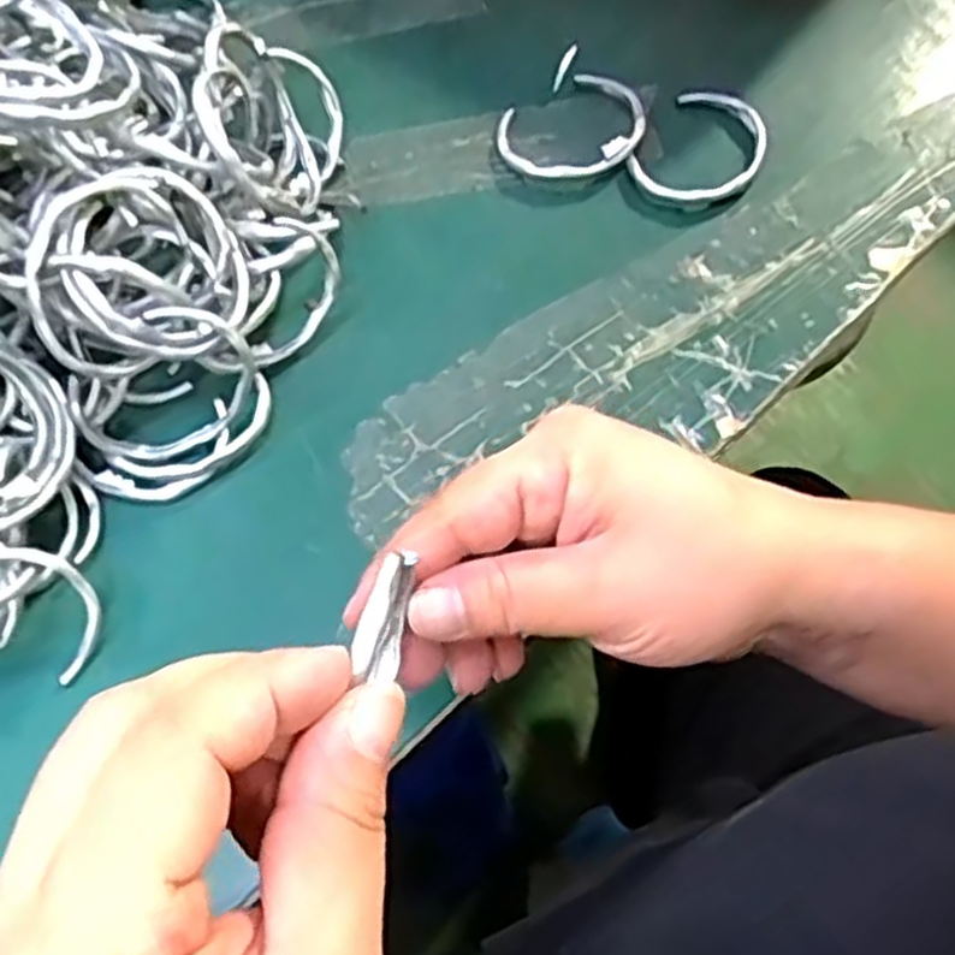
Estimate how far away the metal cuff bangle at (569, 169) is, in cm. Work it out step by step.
Edges: (497, 126), (646, 126)
Real size ~ 6.7 cm
Apparent size = 646 - 497 = 149 px
Focal length ~ 960 px
Depth = focal length * real size / apparent size = 960 * 6.7 / 149 = 43.2 cm
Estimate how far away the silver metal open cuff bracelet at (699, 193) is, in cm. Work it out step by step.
Edges: (627, 158), (764, 157)
Real size ~ 6.2 cm
Apparent size = sqrt((764 - 627)**2 + (158 - 157)**2) = 137 px
Depth = focal length * real size / apparent size = 960 * 6.2 / 137 = 43.4 cm
